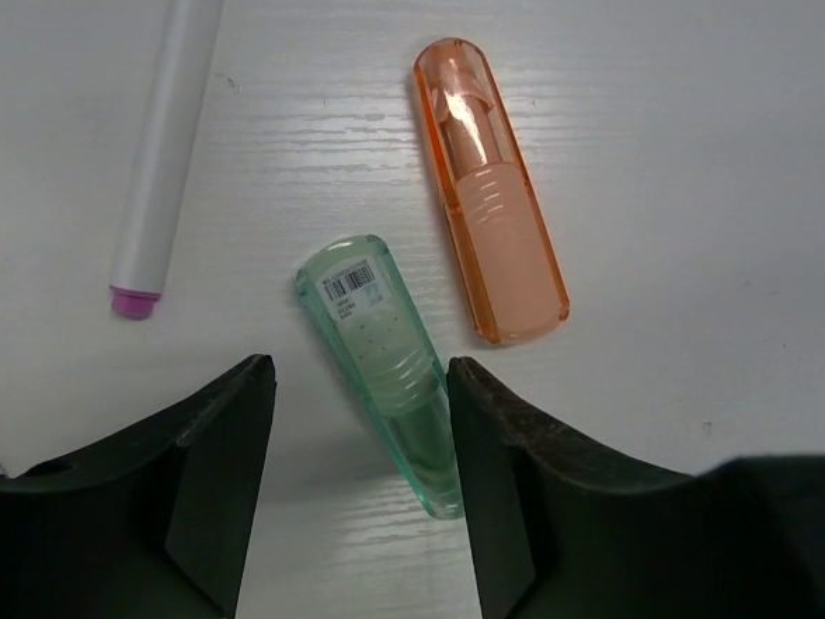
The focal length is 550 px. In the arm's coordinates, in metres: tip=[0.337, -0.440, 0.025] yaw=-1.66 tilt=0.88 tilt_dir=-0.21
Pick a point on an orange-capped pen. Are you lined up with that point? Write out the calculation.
Orange-capped pen: pixel (518, 298)
Spot straight below the gripper: (358, 366)
Gap right in the image ≈ 0.042 m
Gap up in the image ≈ 0.019 m
Image right, in the arm's axes = (cos(yaw), sin(yaw)) = (cos(-1.66), sin(-1.66)) = (-0.089, -0.996)
Image up, in the arm's axes = (-sin(yaw), cos(yaw)) = (0.996, -0.089)
Move = gap right × image right + gap up × image up = 0.042 × (-0.089, -0.996) + 0.019 × (0.996, -0.089) = (0.015, -0.044) m
New position = tip + move = (0.337, -0.440) + (0.015, -0.044) = (0.352, -0.484) m
Length of the move = √(0.015² + (-0.044)²) = 0.046 m
Lined up (within 0.02 m)? 0.046 ≥ 0.02, so no
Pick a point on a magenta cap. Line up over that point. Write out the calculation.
Magenta cap: pixel (133, 305)
Spot straight below the gripper: (358, 366)
Gap right in the image ≈ -0.058 m
Gap up in the image ≈ 0.018 m
Image right, in the arm's axes = (cos(yaw), sin(yaw)) = (cos(-1.66), sin(-1.66)) = (-0.089, -0.996)
Image up, in the arm's axes = (-sin(yaw), cos(yaw)) = (0.996, -0.089)
Move = gap right × image right + gap up × image up = -0.058 × (-0.089, -0.996) + 0.018 × (0.996, -0.089) = (0.023, 0.056) m
New position = tip + move = (0.337, -0.440) + (0.023, 0.056) = (0.360, -0.384) m
Length of the move = √(0.023² + 0.056²) = 0.061 m
Lined up already (within 0.02 m)? 0.061 ≥ 0.02, so no
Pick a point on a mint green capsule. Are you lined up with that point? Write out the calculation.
Mint green capsule: pixel (350, 285)
Spot straight below the gripper: (358, 366)
Gap right in the image ≈ -0.002 m
Gap up in the image ≈ 0.022 m
Image right, in the arm's axes = (cos(yaw), sin(yaw)) = (cos(-1.66), sin(-1.66)) = (-0.089, -0.996)
Image up, in the arm's axes = (-sin(yaw), cos(yaw)) = (0.996, -0.089)
Move = gap right × image right + gap up × image up = -0.002 × (-0.089, -0.996) + 0.022 × (0.996, -0.089) = (0.022, 0.000) m
New position = tip + move = (0.337, -0.440) + (0.022, 0.000) = (0.359, -0.440) m
Length of the move = √(0.022² + 0.000²) = 0.022 m
Lined up (within 0.02 m)? 0.022 ≥ 0.02, so no
